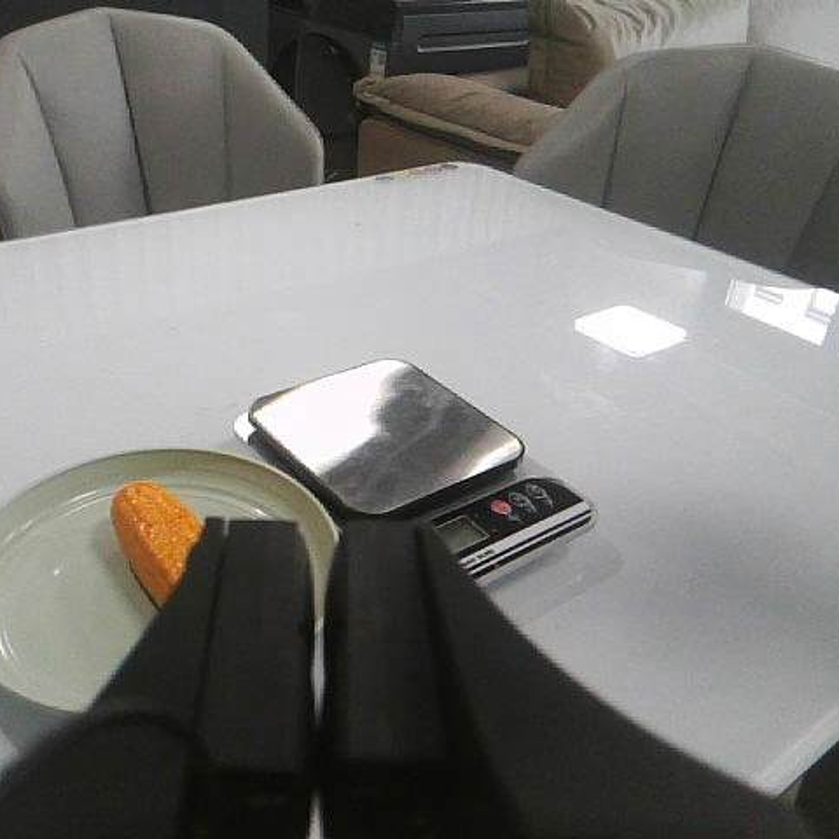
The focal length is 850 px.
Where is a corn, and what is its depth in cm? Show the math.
Location: (158, 533)
Edges: (128, 559), (184, 504)
Span in the image = √((184 − 128)² + (559 − 504)²) = 78 px
Real span ≈ 4.0 cm
Distance from the camera = focal length × real span / span in the image = 850 × 4.0 / 78 = 43.6 cm
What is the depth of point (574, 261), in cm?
90.4
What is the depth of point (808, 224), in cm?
108.0
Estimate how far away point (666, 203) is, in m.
1.174
